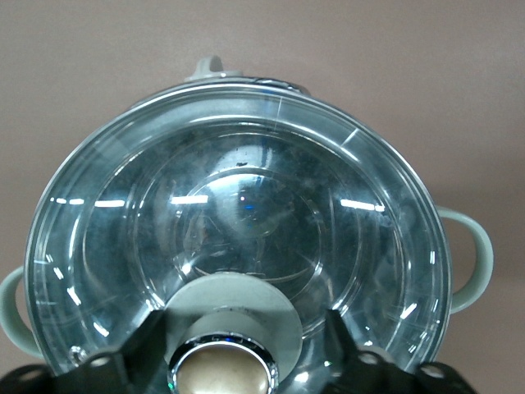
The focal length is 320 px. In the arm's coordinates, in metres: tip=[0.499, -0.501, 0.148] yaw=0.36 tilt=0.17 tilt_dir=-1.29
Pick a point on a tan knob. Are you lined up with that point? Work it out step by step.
Tan knob: at (225, 374)
Spot straight below the gripper: (245, 320)
Error right in the image: about -0.005 m
Error up in the image: about 0.001 m
Image right, in the arm's axes = (cos(yaw), sin(yaw)) = (cos(0.36), sin(0.36)) = (0.936, 0.352)
Image up, in the arm's axes = (-sin(yaw), cos(yaw)) = (-0.352, 0.936)
Move = error right * image right + error up * image up = -0.005 * (0.936, 0.352) + 0.001 * (-0.352, 0.936) = (-0.005, -0.001) m
Goal = tip + move = (0.499, -0.501) + (-0.005, -0.001) = (0.494, -0.502) m
Length of the move = sqrt((-0.005)^2 + (-0.001)^2) = 0.005 m
Lined up (within 0.02 m)? 0.005 < 0.02, so yes
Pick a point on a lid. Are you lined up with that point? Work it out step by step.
Lid: at (239, 205)
Spot straight below the gripper: (245, 320)
Error right in the image: about -0.004 m
Error up in the image: about 0.052 m
Image right, in the arm's axes = (cos(yaw), sin(yaw)) = (cos(0.36), sin(0.36)) = (0.936, 0.352)
Image up, in the arm's axes = (-sin(yaw), cos(yaw)) = (-0.352, 0.936)
Move = error right * image right + error up * image up = -0.004 * (0.936, 0.352) + 0.052 * (-0.352, 0.936) = (-0.022, 0.047) m
Goal = tip + move = (0.499, -0.501) + (-0.022, 0.047) = (0.477, -0.454) m
Length of the move = sqrt((-0.022)^2 + 0.047^2) = 0.052 m
Lined up (within 0.02 m)? 0.052 >= 0.02, so no
